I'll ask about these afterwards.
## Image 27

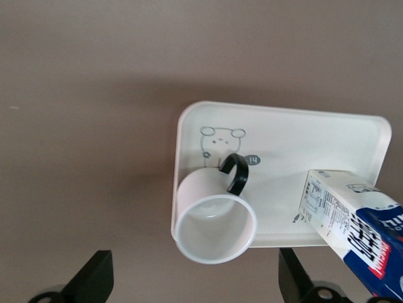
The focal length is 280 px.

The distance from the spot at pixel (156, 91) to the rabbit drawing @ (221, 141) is 11 centimeters.
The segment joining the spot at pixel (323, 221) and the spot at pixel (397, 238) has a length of 10 centimeters.
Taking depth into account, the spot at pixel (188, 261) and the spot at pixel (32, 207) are 23 centimeters apart.
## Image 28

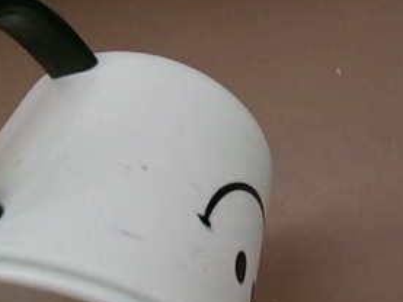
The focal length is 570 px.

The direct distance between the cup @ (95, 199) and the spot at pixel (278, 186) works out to 31 centimeters.
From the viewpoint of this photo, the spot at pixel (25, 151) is 14 centimeters away.
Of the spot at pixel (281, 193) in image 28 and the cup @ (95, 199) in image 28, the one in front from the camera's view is the cup @ (95, 199) in image 28.
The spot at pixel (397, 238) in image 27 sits 27 centimeters from the camera.
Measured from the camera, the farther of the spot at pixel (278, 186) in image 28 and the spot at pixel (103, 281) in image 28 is the spot at pixel (278, 186) in image 28.
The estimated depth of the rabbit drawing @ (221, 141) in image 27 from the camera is 37 centimeters.
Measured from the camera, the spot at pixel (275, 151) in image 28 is 43 centimeters away.
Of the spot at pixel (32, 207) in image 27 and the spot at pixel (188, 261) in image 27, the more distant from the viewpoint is the spot at pixel (188, 261) in image 27.
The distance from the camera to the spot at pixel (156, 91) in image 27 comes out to 34 centimeters.
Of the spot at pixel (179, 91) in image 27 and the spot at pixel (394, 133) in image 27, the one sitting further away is the spot at pixel (394, 133) in image 27.
